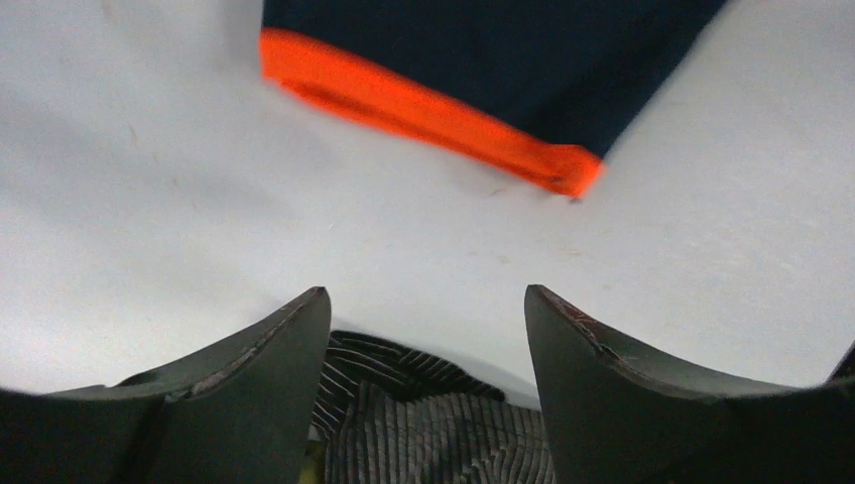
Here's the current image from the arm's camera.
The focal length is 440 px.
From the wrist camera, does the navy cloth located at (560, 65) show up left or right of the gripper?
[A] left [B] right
B
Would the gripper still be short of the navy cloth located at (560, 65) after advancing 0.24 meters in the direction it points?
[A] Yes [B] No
B
